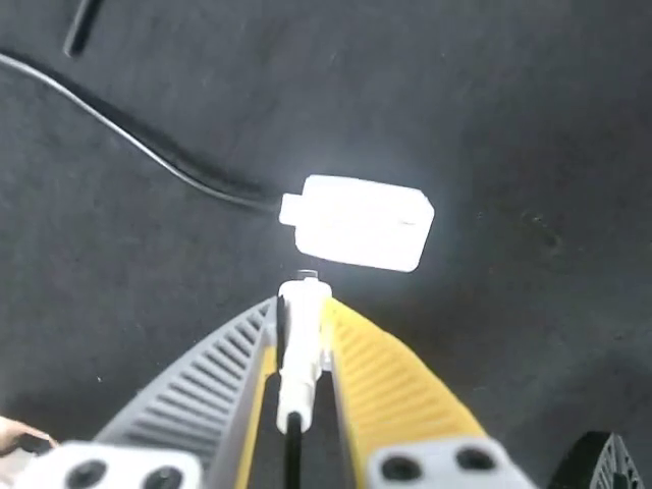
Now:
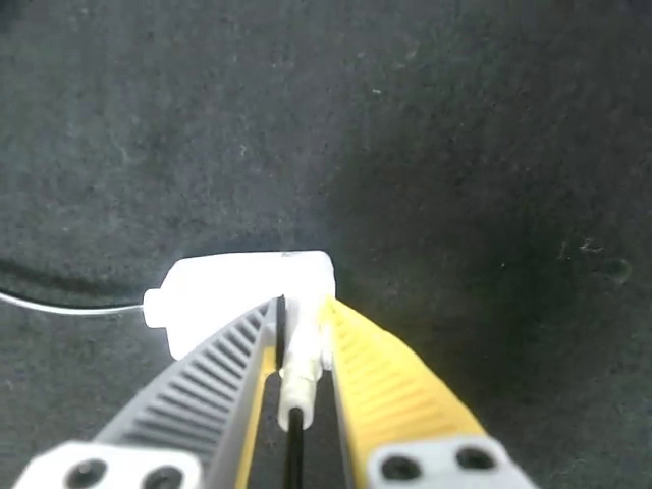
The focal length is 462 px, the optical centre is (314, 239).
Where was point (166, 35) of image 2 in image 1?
out of view
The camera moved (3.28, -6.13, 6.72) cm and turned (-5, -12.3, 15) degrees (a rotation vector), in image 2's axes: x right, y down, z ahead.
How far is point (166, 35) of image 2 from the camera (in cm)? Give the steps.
In image 1: out of view, so can't triangulate
Estimated depth ≈ 9.6 cm
